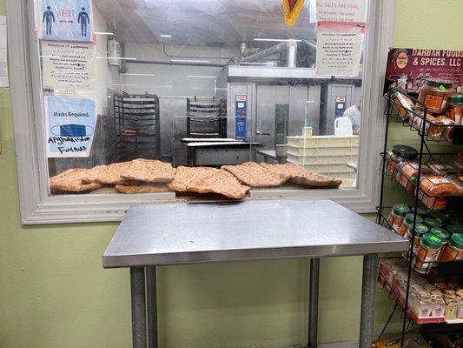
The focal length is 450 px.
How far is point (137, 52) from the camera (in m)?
1.889
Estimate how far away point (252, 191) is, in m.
1.747
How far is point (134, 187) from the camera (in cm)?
170.1
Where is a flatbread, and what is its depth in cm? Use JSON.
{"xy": [304, 175], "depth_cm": 182.7}
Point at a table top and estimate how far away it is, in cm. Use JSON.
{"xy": [243, 233], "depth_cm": 129.6}
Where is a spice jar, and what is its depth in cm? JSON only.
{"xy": [426, 252], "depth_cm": 149.9}
